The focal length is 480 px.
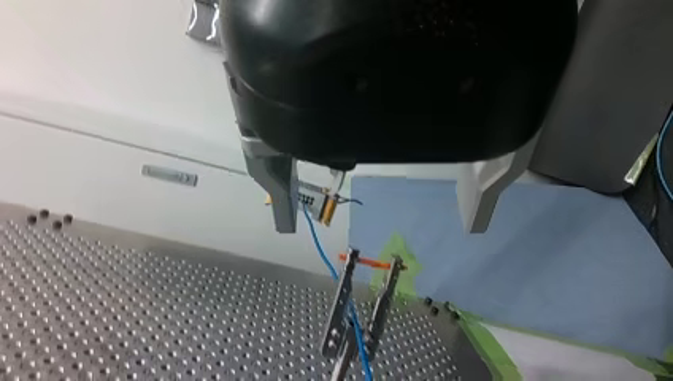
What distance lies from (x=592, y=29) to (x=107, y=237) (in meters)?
1.151

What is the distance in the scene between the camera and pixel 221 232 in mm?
1112

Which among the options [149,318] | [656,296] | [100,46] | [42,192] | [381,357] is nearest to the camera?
[149,318]

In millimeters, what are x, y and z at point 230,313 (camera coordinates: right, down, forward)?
(-115, 112, 501)

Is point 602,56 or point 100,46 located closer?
point 602,56

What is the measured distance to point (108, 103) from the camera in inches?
49.91

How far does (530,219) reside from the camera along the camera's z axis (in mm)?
1063

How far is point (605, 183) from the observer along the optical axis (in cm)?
115.0

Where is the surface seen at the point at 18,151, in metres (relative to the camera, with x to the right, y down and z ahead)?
(-0.689, -0.115, 1.029)

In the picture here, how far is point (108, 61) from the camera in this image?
1246mm

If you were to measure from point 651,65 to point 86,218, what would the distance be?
51.65 inches

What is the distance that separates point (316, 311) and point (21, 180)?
0.838m

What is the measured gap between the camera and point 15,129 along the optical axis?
1019 mm

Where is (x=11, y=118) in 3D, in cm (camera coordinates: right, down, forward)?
(-69.3, -18.3, 101.3)

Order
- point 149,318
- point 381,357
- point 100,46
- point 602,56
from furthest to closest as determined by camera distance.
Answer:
point 100,46, point 602,56, point 381,357, point 149,318

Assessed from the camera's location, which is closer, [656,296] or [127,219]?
[656,296]

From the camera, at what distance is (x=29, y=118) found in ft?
3.373

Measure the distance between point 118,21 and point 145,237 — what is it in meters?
0.844

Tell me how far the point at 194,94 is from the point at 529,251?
919mm

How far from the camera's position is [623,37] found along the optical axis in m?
1.121

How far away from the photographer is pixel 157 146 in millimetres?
1084

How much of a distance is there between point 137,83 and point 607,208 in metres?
1.200

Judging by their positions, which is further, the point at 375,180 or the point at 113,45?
the point at 113,45
